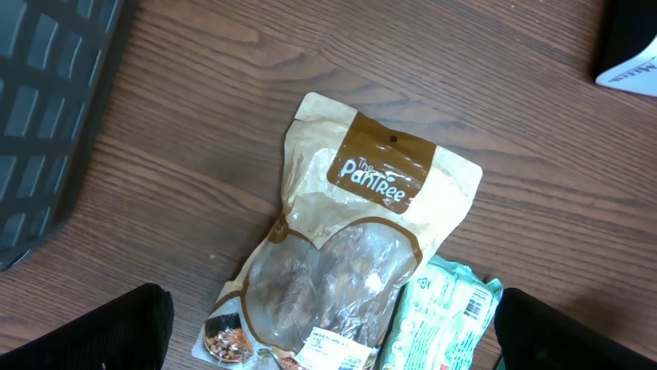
If this picture were rotated 90 degrees counterclockwise, which of the green packet near 448,304 or the brown Pantree snack pouch would be further left?
(A) the brown Pantree snack pouch
(B) the green packet
(A)
If the gripper's shell got scuffed by the green packet near 448,304, which side, right or left in the camera's view, would the scuff most likely be on?
(A) right
(B) left
(A)
